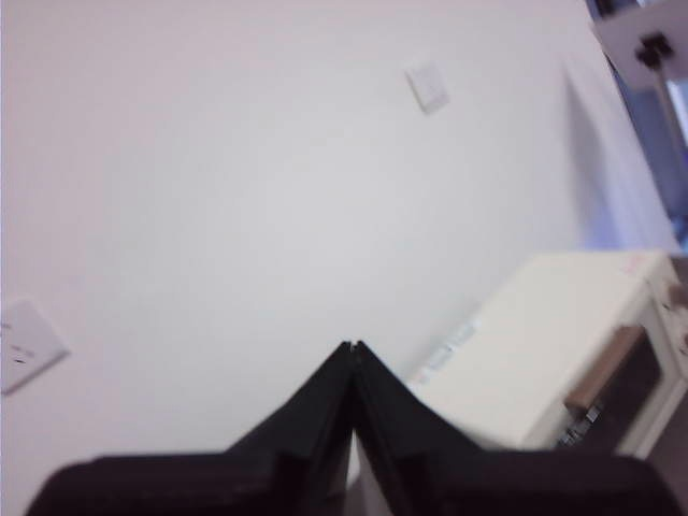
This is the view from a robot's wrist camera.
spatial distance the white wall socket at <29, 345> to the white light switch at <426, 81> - 84.7 centimeters
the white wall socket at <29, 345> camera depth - 60.6 centimeters
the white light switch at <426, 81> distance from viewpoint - 102.8 centimeters
